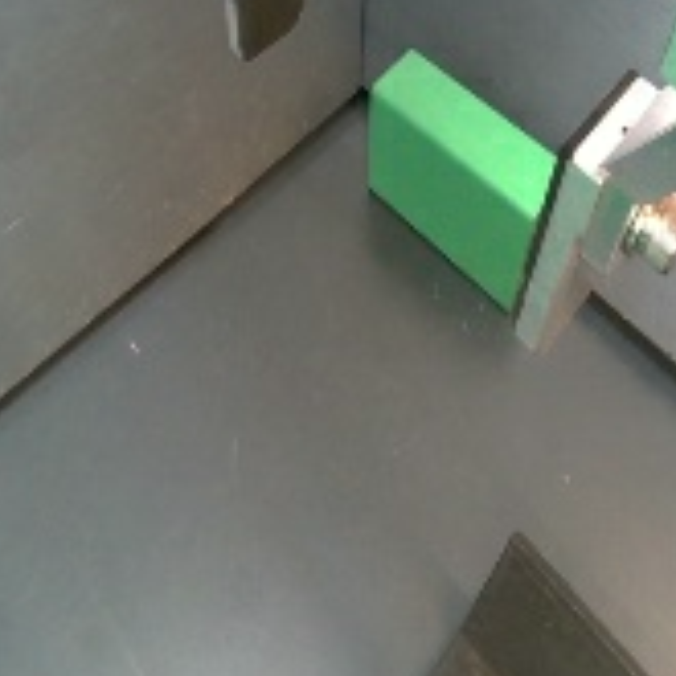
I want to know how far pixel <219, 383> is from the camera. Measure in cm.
Around 32.4 cm
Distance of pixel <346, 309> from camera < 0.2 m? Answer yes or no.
No
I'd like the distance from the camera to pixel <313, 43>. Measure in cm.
Around 38.1 cm
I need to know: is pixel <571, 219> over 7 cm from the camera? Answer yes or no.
Yes
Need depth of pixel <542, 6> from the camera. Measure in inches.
Around 13.5 in
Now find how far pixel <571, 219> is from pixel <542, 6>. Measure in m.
Around 0.271 m
